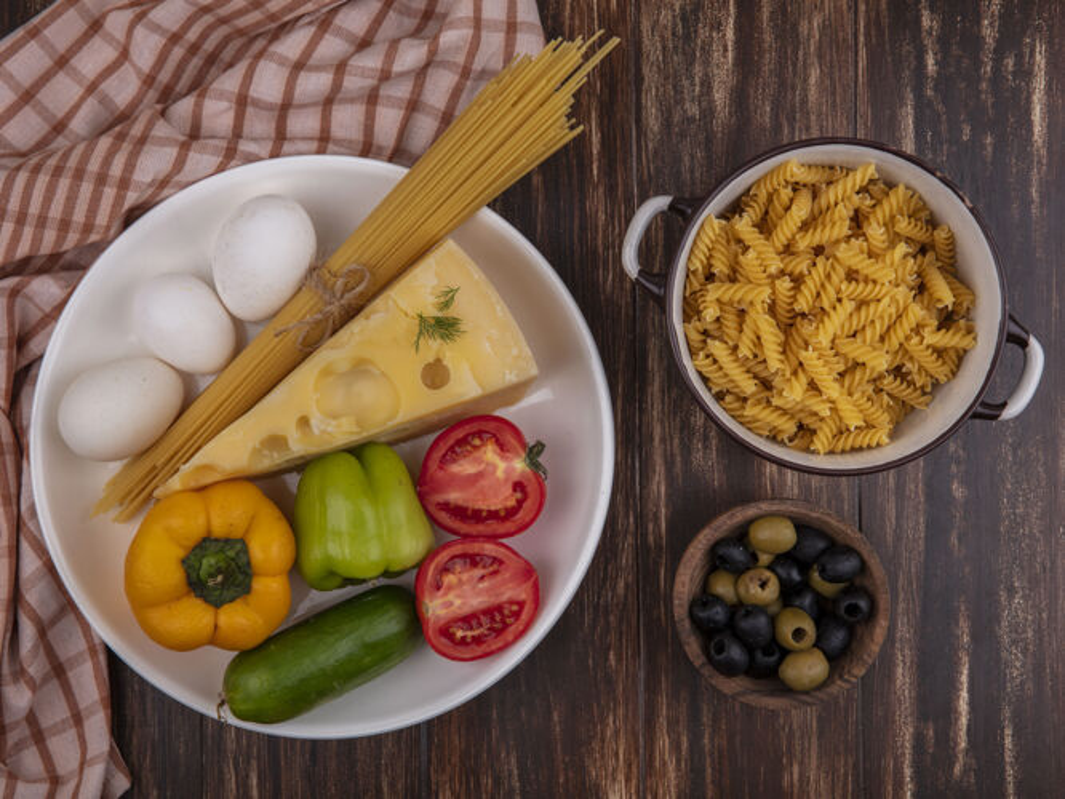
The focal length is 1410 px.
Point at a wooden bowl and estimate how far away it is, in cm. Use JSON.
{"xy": [774, 686], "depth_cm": 70.3}
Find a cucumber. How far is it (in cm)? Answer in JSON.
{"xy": [322, 655], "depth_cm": 66.4}
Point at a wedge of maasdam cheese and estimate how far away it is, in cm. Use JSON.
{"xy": [381, 376], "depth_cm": 66.4}
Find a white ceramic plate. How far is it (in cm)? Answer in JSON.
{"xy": [539, 414], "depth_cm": 71.3}
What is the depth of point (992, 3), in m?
0.74
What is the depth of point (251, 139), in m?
0.72
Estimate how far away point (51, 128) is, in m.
0.73
